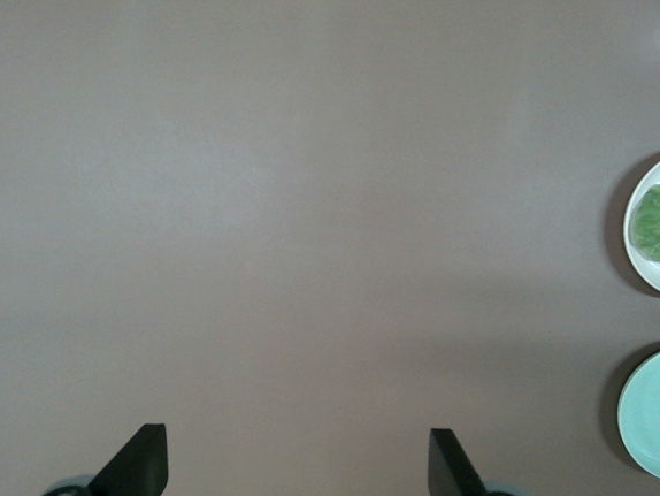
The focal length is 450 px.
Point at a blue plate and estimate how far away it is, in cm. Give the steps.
Location: (653, 413)
Edge pixels: (654, 356), (654, 474)
Size in the image = 474 − 356 = 118 px
Real size ≈ 16.0 cm
Depth = focal length × real size ÷ size in the image = 450 × 16.0 ÷ 118 = 61.0 cm
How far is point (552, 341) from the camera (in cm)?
60.3
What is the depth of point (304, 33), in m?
0.58
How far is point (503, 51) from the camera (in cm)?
57.1
